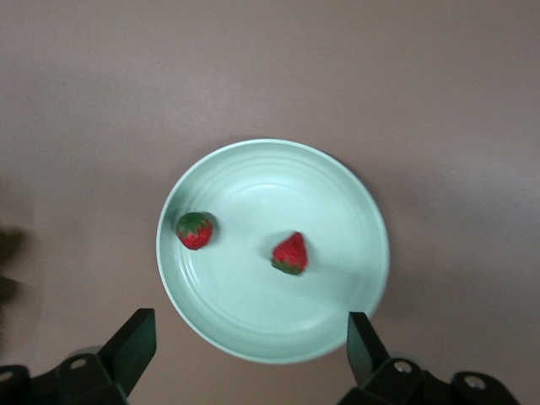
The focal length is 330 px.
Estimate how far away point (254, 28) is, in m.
0.272
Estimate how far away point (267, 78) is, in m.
0.278
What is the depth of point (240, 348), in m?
0.302
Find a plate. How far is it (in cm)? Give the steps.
Location: (253, 338)
Opposite edges: (193, 329), (350, 171)
Size in pixels = √((350 - 193)² + (329 - 171)²) = 223 px
Actual size ≈ 19.9 cm
Distance from the camera = focal length × actual size / size in pixels = 330 × 19.9 / 223 = 29.4 cm
